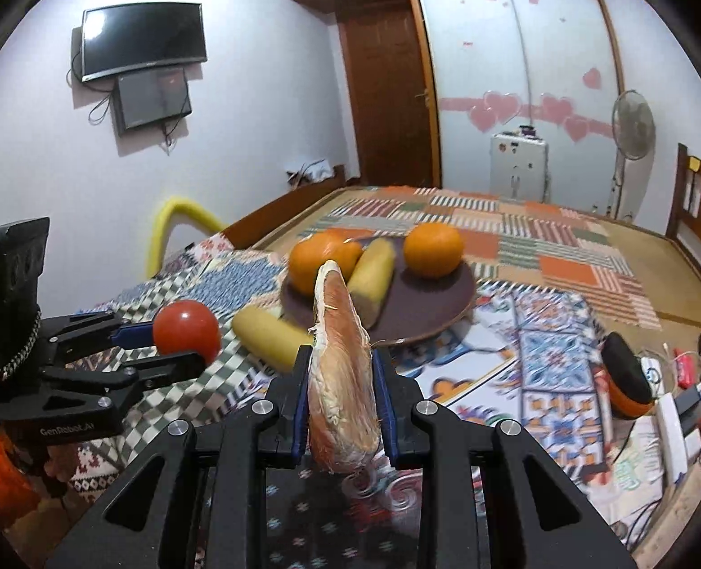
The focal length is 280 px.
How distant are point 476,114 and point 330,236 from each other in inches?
77.69

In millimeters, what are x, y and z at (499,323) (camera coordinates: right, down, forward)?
(137, 36, 229)

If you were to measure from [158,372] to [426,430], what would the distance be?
0.441 feet

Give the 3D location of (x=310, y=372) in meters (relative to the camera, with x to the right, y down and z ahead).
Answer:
(-0.014, 0.031, 0.093)

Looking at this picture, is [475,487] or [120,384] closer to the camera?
[120,384]

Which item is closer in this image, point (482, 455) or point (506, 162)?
point (482, 455)

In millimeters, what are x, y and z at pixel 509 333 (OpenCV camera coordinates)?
(142, 43, 217)

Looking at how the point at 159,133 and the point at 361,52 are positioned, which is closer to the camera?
the point at 159,133

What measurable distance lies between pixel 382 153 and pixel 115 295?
2602mm

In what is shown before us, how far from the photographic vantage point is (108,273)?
2.911ft

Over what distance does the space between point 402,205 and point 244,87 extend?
1328mm

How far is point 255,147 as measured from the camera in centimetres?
159.4

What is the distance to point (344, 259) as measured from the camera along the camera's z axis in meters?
0.259

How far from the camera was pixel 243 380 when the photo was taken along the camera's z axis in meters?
0.208

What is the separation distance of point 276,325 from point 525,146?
1.701 meters

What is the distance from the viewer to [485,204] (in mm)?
1033

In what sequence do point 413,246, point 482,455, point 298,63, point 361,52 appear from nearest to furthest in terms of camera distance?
point 482,455 < point 413,246 < point 298,63 < point 361,52

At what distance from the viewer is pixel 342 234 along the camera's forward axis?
2.981 feet

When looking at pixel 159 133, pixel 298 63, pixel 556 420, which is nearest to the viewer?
pixel 556 420

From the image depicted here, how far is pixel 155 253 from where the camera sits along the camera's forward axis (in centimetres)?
108.4

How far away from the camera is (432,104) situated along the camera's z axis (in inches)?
63.37

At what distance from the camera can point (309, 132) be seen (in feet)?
6.847

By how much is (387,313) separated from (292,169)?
2022mm
